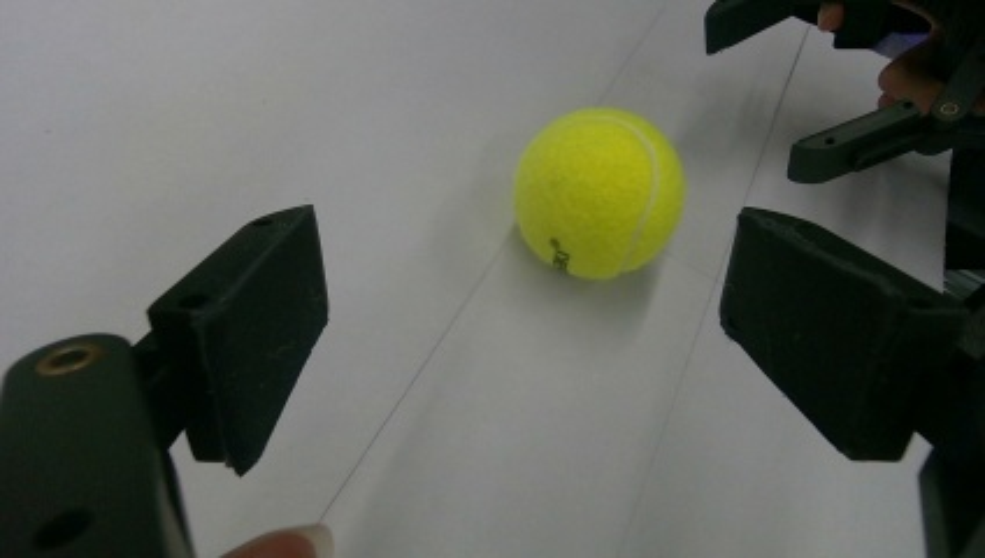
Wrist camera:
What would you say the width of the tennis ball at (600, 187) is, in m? 0.063 m
